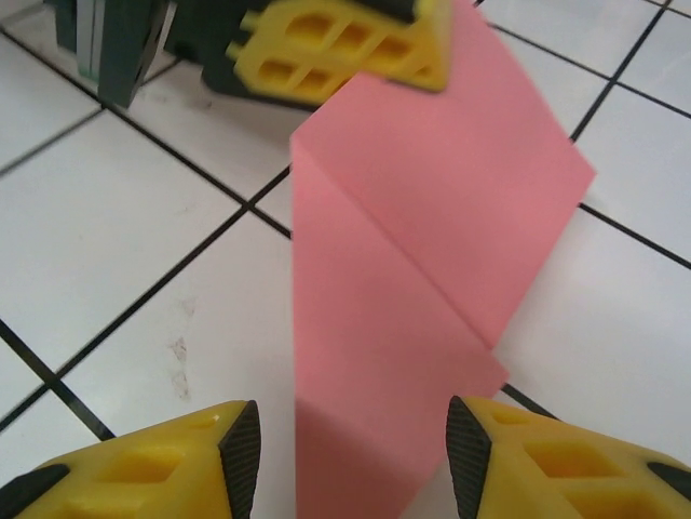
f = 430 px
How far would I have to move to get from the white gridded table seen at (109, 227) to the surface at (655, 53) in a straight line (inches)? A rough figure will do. Approximately 13 inches.
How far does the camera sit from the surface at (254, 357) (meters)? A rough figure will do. Approximately 0.16 meters.
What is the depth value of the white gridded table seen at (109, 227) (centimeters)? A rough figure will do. Approximately 18 centimeters.
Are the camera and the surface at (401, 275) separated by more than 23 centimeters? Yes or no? No.
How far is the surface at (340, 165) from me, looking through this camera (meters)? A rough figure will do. Approximately 0.11 meters.
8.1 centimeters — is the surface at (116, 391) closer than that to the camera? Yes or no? No.
